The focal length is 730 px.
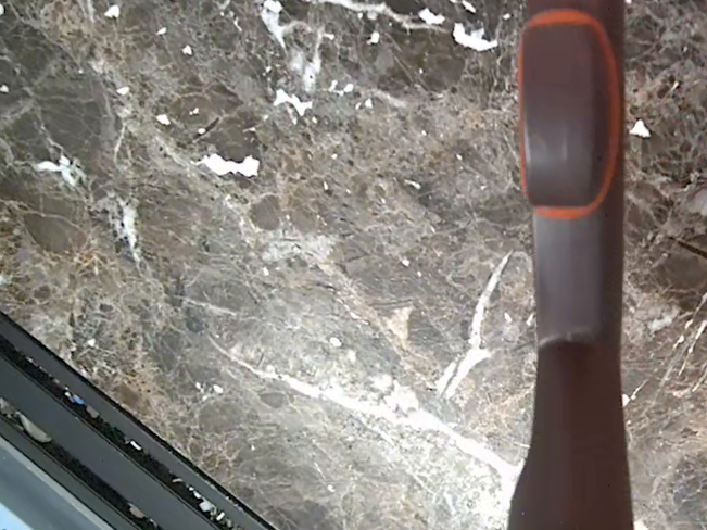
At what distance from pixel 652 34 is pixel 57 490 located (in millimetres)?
385

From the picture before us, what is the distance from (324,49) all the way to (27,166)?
0.180 m

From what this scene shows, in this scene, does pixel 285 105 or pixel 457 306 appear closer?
pixel 457 306

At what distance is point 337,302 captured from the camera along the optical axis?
37.9cm

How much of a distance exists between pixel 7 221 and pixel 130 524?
6.55 inches

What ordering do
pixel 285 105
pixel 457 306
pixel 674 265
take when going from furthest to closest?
pixel 285 105
pixel 457 306
pixel 674 265

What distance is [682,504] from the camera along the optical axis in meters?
0.295

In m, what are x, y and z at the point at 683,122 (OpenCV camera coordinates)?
(0.141, -0.058, 0.303)

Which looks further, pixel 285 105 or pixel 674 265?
pixel 285 105

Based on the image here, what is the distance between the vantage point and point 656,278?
30.6cm

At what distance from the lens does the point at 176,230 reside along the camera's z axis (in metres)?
0.423

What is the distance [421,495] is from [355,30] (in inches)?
8.19

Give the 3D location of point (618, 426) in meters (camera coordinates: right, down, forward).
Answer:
(0.041, 0.023, 0.108)

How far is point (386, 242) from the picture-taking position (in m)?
0.368

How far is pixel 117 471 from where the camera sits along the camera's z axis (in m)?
0.441

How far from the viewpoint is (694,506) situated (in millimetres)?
292

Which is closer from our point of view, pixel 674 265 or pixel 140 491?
pixel 674 265

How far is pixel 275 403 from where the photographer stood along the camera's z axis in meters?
0.395

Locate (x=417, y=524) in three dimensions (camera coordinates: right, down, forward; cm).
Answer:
(3.1, 12.0, 35.6)

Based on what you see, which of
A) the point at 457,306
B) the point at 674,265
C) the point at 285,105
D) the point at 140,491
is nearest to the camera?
the point at 674,265

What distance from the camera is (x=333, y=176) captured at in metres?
0.381

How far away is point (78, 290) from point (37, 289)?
0.086ft

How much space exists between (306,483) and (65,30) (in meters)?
0.248
